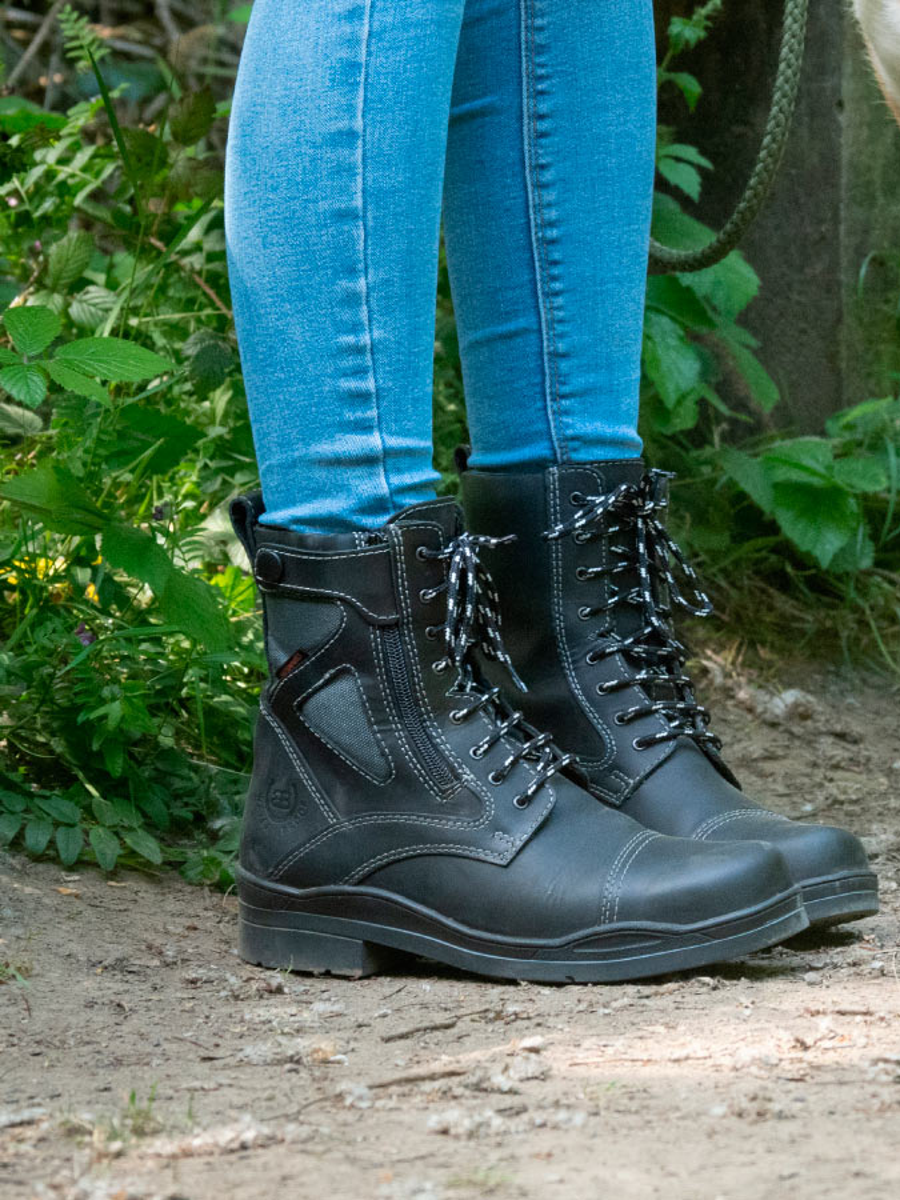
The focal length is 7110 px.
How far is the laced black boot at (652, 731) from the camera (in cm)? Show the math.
Endpoints: (569, 464), (813, 928)
Real span ≈ 25.2 cm
Span in the image = √((813 − 569)² + (928 − 464)²) = 524 px
Depth = focal length × real span / span in the image = 7110 × 25.2 / 524 = 341.9 cm
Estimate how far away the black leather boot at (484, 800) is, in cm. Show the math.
Endpoints: (238, 911), (806, 911)
Real span ≈ 26.7 cm
Span in the image = 806 − 238 = 568 px
Depth = focal length × real span / span in the image = 7110 × 26.7 / 568 = 334.2 cm
